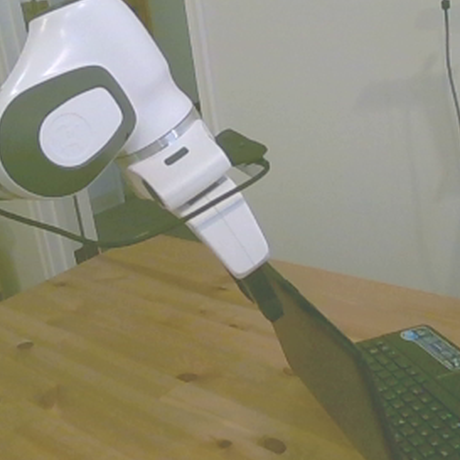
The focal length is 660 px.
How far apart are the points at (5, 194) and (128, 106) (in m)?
0.124
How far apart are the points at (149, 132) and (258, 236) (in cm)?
12.5
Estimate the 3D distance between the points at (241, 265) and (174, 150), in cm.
11.0
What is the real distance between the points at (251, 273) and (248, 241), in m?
0.079
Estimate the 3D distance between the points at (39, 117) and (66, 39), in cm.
7.3
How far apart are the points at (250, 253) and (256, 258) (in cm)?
0.8
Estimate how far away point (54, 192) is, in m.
0.493
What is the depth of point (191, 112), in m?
0.576
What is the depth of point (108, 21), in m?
0.524
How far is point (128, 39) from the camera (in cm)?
53.3
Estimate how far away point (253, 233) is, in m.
0.539
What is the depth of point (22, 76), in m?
0.496
